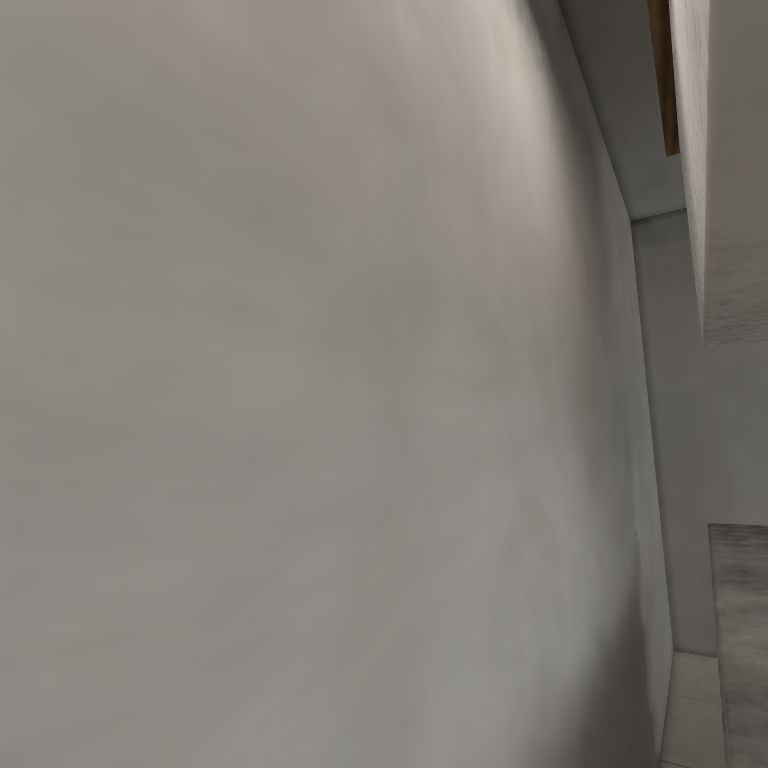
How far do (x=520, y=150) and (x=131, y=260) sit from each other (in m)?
0.968

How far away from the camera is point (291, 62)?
421mm

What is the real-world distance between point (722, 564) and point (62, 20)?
1668 mm

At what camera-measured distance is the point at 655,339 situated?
318.1cm

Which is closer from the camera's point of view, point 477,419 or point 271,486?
point 271,486

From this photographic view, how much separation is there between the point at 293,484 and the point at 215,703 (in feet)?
0.467

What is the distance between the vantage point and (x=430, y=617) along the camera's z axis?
53.1 cm

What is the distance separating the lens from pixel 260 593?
33.7 cm

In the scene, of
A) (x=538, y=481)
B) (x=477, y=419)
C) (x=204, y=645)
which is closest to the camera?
(x=204, y=645)

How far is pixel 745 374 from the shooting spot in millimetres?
2915

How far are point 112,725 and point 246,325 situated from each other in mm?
237

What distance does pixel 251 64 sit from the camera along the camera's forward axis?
14.93 inches

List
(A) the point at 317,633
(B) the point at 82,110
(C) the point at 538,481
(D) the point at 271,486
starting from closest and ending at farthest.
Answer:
(B) the point at 82,110
(D) the point at 271,486
(A) the point at 317,633
(C) the point at 538,481

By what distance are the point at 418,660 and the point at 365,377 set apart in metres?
0.291

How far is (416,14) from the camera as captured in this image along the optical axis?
653 millimetres

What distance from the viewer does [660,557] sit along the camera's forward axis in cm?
285.3

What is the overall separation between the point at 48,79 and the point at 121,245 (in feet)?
0.277

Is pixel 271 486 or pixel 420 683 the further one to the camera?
pixel 420 683

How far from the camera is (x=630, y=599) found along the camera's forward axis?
173.9 centimetres

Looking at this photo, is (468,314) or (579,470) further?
(579,470)

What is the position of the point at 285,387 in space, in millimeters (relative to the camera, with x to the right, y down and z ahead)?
(-74, 3, 377)

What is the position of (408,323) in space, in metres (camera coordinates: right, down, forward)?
(0.027, -0.067, 0.553)

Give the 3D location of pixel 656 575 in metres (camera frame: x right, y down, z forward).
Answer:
(1.401, 0.984, 2.568)
